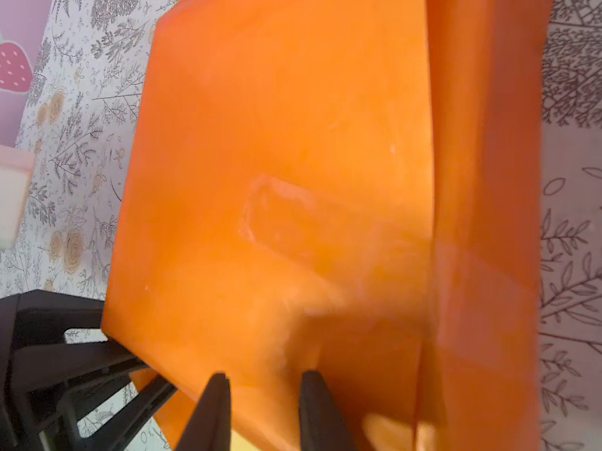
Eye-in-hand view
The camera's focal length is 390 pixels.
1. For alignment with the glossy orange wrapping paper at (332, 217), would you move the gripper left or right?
right
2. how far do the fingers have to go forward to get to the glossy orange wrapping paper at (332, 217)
0.022 m
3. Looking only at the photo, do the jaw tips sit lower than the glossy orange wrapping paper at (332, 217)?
yes
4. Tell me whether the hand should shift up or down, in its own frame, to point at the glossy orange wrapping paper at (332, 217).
up
